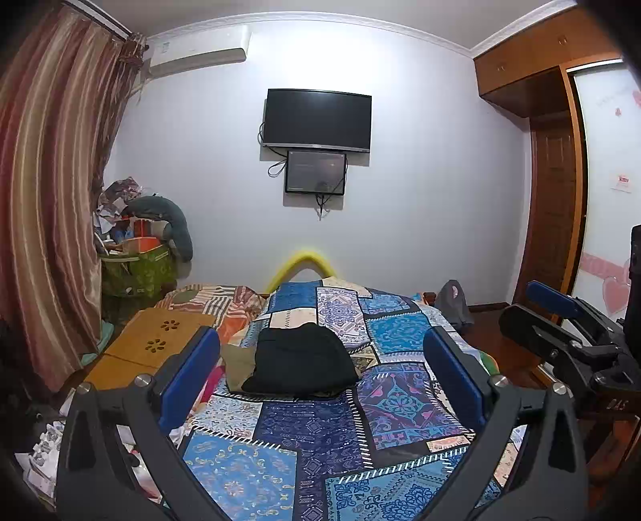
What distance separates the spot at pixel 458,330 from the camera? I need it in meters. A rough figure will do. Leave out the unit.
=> 1.6
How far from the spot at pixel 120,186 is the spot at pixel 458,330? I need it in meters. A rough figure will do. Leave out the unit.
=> 2.8
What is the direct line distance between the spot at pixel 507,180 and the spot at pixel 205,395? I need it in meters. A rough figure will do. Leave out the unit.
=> 2.6
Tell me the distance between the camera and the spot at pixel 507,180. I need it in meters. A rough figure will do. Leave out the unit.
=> 1.7
